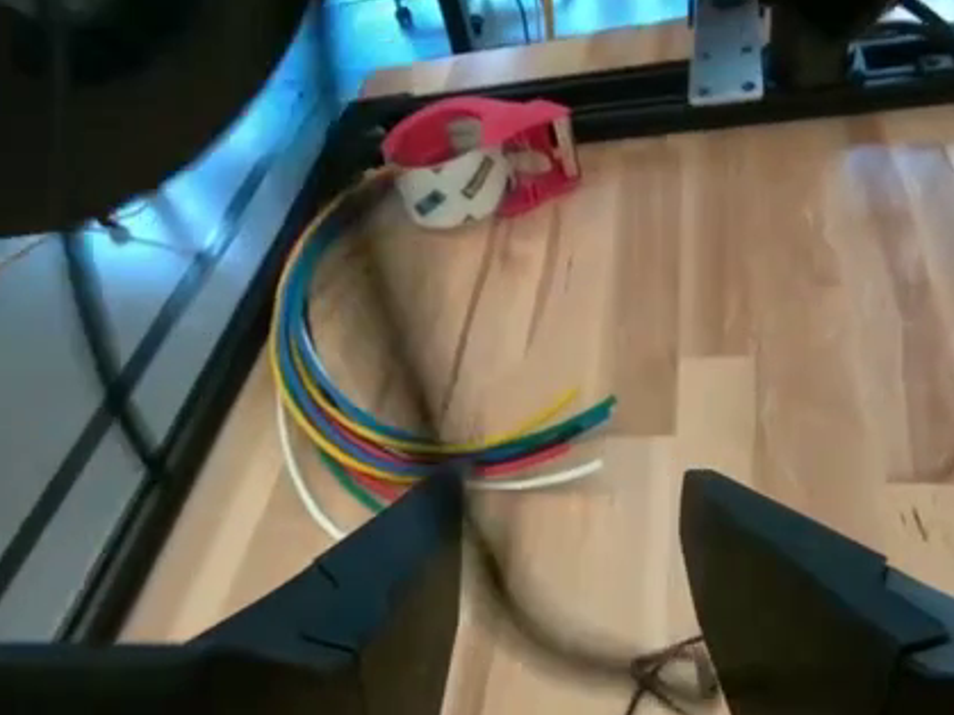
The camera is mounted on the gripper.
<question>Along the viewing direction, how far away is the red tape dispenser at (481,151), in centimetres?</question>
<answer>around 49.2 cm</answer>
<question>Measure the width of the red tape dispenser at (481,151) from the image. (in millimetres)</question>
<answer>around 86 mm</answer>
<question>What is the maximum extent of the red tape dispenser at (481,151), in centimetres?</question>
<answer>around 12.1 cm</answer>
